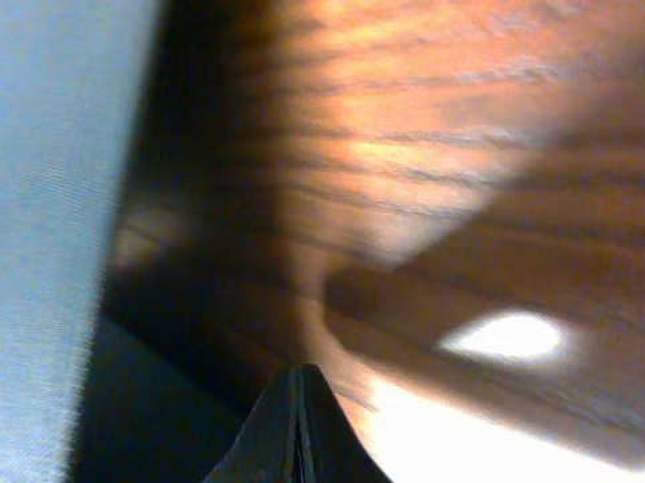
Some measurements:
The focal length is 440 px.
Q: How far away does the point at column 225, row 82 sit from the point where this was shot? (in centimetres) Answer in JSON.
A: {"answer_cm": 9.8}
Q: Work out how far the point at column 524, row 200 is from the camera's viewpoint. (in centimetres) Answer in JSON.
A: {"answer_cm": 6.4}
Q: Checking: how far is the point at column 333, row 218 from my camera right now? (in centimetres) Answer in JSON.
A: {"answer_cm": 9.0}
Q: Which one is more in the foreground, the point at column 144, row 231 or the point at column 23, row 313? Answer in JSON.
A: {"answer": "point at column 23, row 313"}
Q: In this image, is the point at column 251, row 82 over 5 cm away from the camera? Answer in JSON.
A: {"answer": true}
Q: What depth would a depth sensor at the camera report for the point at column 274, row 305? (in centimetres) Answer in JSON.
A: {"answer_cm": 11.5}
